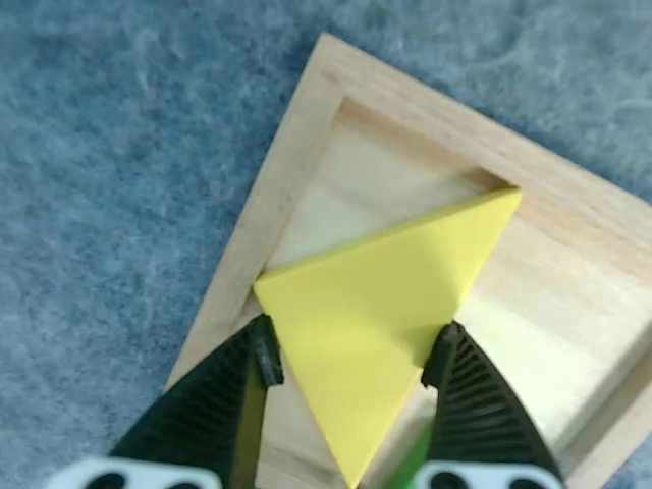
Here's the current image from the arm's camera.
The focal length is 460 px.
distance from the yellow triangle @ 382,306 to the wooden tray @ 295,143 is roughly 4.3 centimeters
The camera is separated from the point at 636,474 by 13.9 centimeters.
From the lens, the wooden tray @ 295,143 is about 10.3 centimeters away.
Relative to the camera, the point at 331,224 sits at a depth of 11.4 centimeters.
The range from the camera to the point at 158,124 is 11.0 centimeters.
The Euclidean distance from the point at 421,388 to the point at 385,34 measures 9.3 centimeters.
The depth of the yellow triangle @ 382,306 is 11.0 centimeters.
